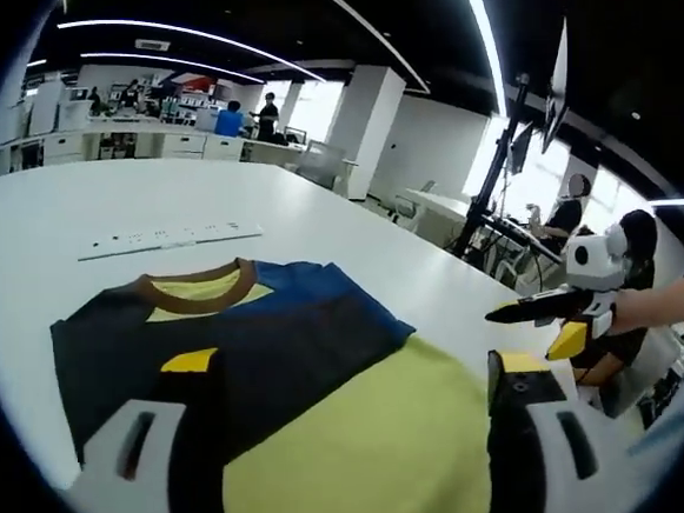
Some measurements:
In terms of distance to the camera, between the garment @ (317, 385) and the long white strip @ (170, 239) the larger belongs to the long white strip.
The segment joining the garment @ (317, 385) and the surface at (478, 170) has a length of 474.4 centimetres.
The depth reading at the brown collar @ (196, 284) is 21.8 centimetres.
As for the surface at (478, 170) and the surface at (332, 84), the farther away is the surface at (332, 84).
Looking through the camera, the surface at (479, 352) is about 26.4 centimetres away.
